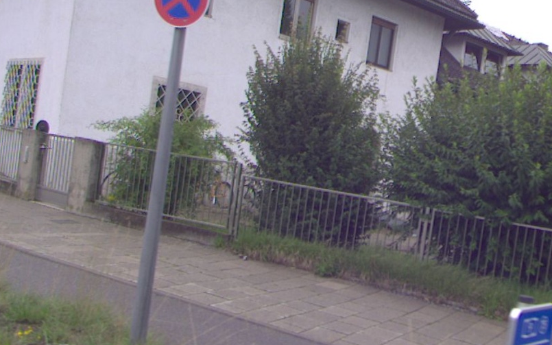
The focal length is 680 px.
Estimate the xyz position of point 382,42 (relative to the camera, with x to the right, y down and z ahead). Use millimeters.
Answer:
(3260, -3803, 20434)

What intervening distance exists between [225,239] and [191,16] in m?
5.62

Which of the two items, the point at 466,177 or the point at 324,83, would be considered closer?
the point at 466,177

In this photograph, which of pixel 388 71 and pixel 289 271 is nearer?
pixel 289 271

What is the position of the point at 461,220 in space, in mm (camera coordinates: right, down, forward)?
(2526, 636, 9001)

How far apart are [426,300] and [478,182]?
1.72m

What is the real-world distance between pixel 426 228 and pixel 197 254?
3.13m

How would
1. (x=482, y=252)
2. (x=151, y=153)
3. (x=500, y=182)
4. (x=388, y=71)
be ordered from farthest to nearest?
1. (x=388, y=71)
2. (x=151, y=153)
3. (x=482, y=252)
4. (x=500, y=182)

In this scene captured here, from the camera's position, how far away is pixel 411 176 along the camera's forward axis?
9.31m

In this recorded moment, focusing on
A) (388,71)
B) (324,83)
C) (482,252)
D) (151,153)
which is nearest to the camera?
(482,252)

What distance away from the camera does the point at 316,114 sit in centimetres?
1052

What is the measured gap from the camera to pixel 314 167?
10.3 metres

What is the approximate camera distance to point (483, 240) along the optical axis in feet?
30.3

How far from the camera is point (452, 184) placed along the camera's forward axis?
924cm

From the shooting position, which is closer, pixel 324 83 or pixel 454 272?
pixel 454 272

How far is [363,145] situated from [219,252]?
273cm

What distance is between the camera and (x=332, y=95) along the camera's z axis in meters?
10.3

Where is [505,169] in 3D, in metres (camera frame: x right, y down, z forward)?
(3.11, -0.05, 8.86)

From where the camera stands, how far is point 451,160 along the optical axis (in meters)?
9.20

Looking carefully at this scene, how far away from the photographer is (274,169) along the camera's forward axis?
10.6 metres

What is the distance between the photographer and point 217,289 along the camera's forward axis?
7.67 meters

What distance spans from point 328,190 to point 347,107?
159 centimetres

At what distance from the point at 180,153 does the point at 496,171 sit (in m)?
4.84
